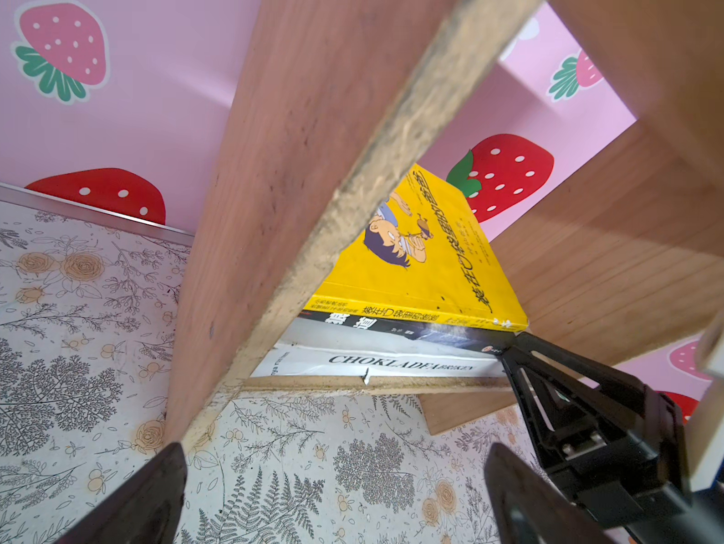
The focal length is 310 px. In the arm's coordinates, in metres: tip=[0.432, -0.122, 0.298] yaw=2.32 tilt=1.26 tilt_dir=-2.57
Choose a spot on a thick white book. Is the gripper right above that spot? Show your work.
Thick white book: pixel (324, 349)
Where the gripper would land: below the image
Offset right in the image: about 0.015 m
Offset up in the image: about 0.062 m
Image right, in the arm's axes = (cos(yaw), sin(yaw)) = (cos(2.32), sin(2.32)) = (-0.681, 0.732)
Image up, in the arm's axes = (-sin(yaw), cos(yaw)) = (-0.732, -0.681)
Move = offset right * image right + offset up * image up = 0.015 * (-0.681, 0.732) + 0.062 * (-0.732, -0.681) = (-0.056, -0.031) m
Goal = tip + move = (0.432, -0.122) + (-0.056, -0.031) = (0.376, -0.153) m
Distance to move = sqrt((-0.056)^2 + (-0.031)^2) = 0.064 m
Lined up (within 0.02 m)? 0.064 >= 0.02, so no
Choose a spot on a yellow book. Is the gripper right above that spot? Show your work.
Yellow book: pixel (419, 269)
Where the gripper would land: below the image
Offset right in the image: about 0.064 m
Offset up in the image: about 0.113 m
Image right, in the arm's axes = (cos(yaw), sin(yaw)) = (cos(2.32), sin(2.32)) = (-0.681, 0.732)
Image up, in the arm's axes = (-sin(yaw), cos(yaw)) = (-0.732, -0.681)
Move = offset right * image right + offset up * image up = 0.064 * (-0.681, 0.732) + 0.113 * (-0.732, -0.681) = (-0.126, -0.030) m
Goal = tip + move = (0.432, -0.122) + (-0.126, -0.030) = (0.306, -0.152) m
Distance to move = sqrt((-0.126)^2 + (-0.030)^2) = 0.130 m
Lined up (within 0.02 m)? 0.130 >= 0.02, so no
